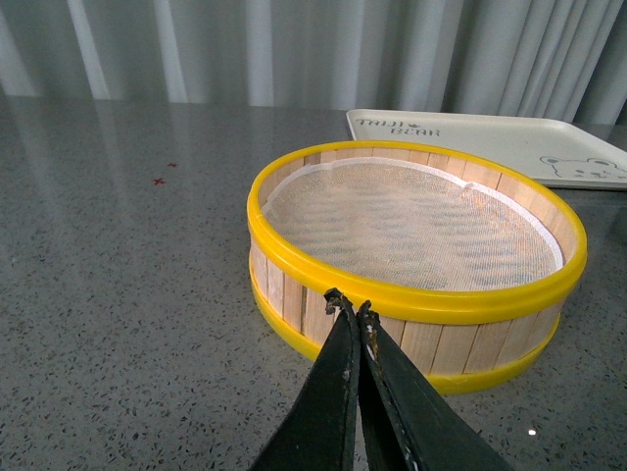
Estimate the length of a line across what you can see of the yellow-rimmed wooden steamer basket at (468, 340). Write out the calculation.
True span ~ 17.7 cm
Opposite edges: (248, 219), (563, 302)
Span in pixels = sqrt((563 - 248)**2 + (302 - 219)**2) = 326 px
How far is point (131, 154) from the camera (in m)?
0.49
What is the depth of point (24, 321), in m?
0.24
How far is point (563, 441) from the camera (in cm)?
18.9
